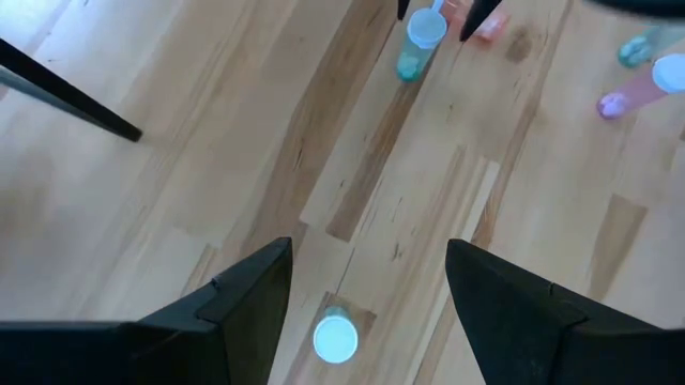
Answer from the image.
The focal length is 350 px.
<question>Along the viewing direction, how far away is pixel (x=232, y=258)? (in inches)</question>
<answer>10.6 inches.</answer>
<question>How long would a straight line from pixel (x=380, y=63) to pixel (x=291, y=169) be? (in inches)</question>
<answer>4.7 inches.</answer>
<question>What's the camera's distance to pixel (x=291, y=169)? (in inches)</question>
<answer>11.1 inches.</answer>
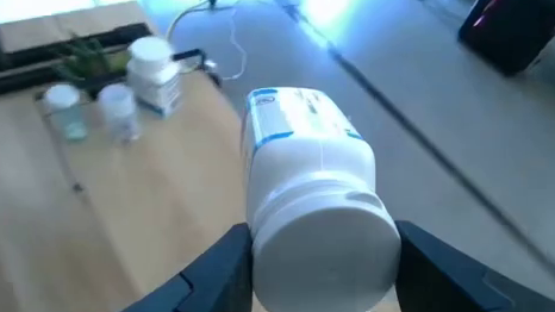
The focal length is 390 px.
<question>Along the viewing direction, how far away is pixel (x=541, y=11)? (in inches)</question>
<answer>85.4 inches.</answer>
<question>How long would a straight line from pixel (x=38, y=131) to pixel (x=136, y=86) be? (in inches)</question>
<answer>10.5 inches.</answer>
<question>What's the camera's distance to pixel (x=66, y=78)? (in inches)</question>
<answer>26.0 inches.</answer>
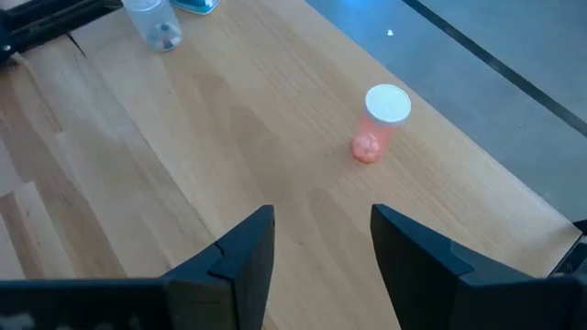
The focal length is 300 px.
<question>Along the viewing direction, how far away is pixel (x=358, y=244)? (in inches)</question>
<answer>7.8 inches.</answer>
<question>How long would a straight line from pixel (x=143, y=175) to pixel (x=554, y=126) be? (in inches)</question>
<answer>69.7 inches.</answer>
<question>What's the camera's distance to pixel (x=143, y=175)? (in inches)</question>
<answer>14.8 inches.</answer>
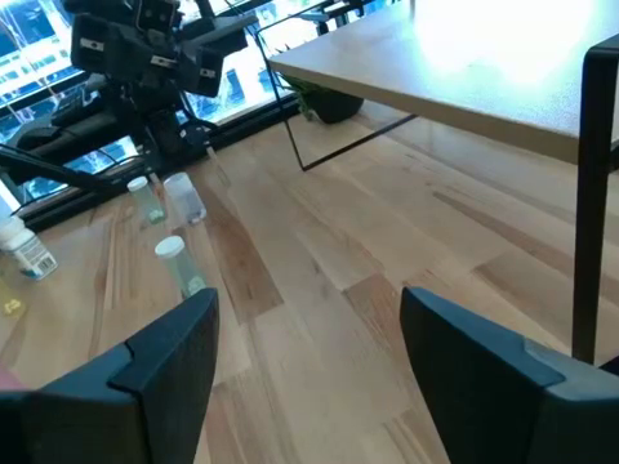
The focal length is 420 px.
<question>Along the viewing direction, how far away is pixel (x=9, y=83)? (in inches)</question>
<answer>105.2 inches.</answer>
<question>How long would a straight line from pixel (x=422, y=329) to pixel (x=1, y=90) be? (in inches)</question>
<answer>136.6 inches.</answer>
<question>What's the camera's distance to pixel (x=566, y=378)? (in inches)</question>
<answer>2.5 inches.</answer>
